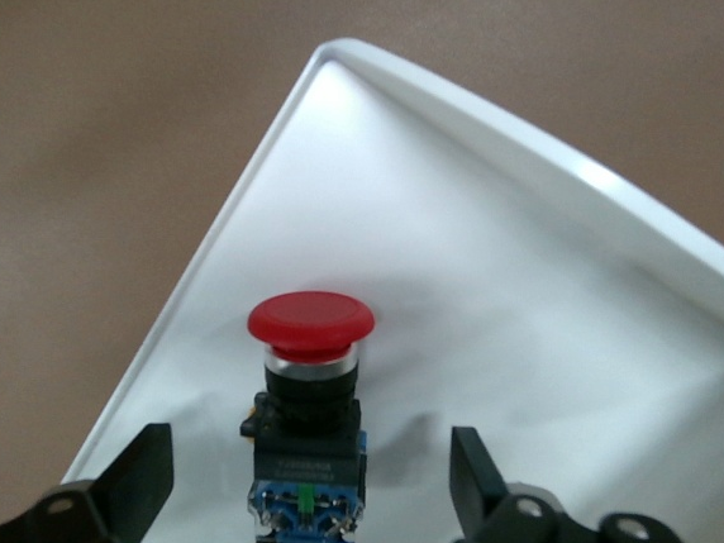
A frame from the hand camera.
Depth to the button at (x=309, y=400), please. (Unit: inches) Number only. 5.9
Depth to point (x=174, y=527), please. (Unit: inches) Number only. 7.4
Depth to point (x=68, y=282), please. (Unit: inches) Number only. 12.8
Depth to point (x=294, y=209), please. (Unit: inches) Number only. 6.3
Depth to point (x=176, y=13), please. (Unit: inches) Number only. 11.3
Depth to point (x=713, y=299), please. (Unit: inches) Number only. 5.9
